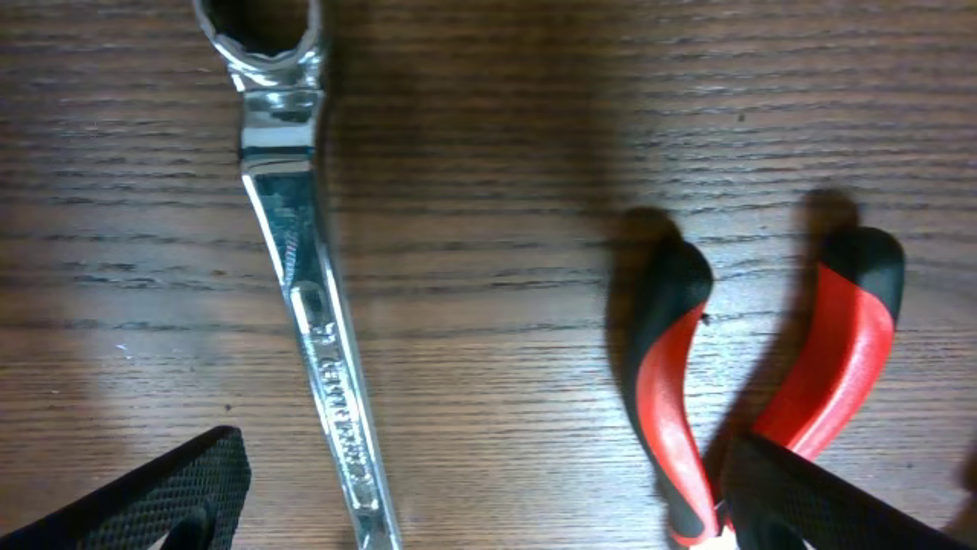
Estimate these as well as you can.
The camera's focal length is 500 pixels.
I need the offset from my fingertips to the wrench at x=277, y=75 along my own left/right, up/down and forward/back axes. (in cm) Return JSON. Positive means right and up and forward.

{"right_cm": -3.1, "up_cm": 6.7, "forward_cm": 0.7}

how far to the red pliers at x=822, y=394 from gripper tips in each direction
(in cm) Return JSON. Count right and up and forward as positive.

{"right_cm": 7.1, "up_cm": 0.6, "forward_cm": 1.1}

